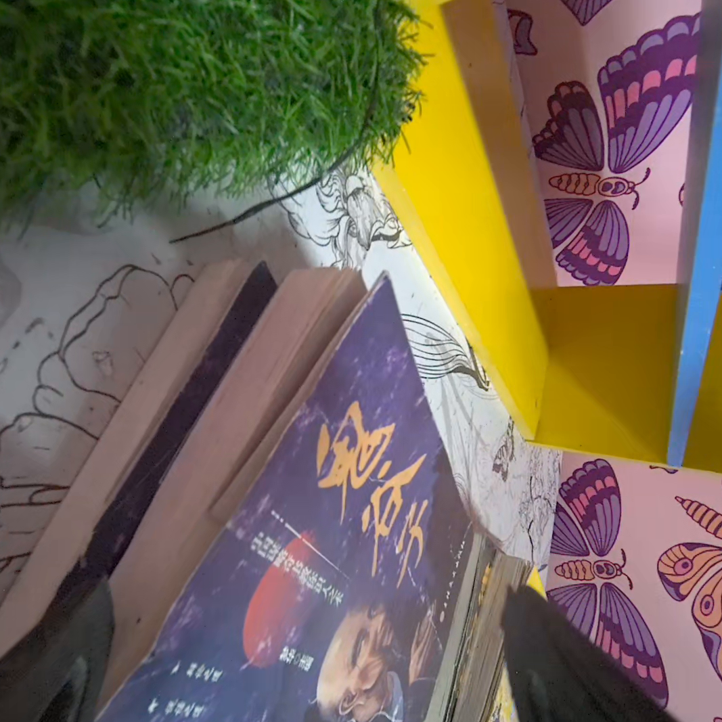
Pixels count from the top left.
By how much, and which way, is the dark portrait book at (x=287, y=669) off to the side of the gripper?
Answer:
0.4 cm to the left
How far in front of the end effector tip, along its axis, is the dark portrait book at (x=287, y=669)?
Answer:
about 2.6 cm
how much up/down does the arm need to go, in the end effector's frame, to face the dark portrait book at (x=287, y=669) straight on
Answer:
6.3 cm down
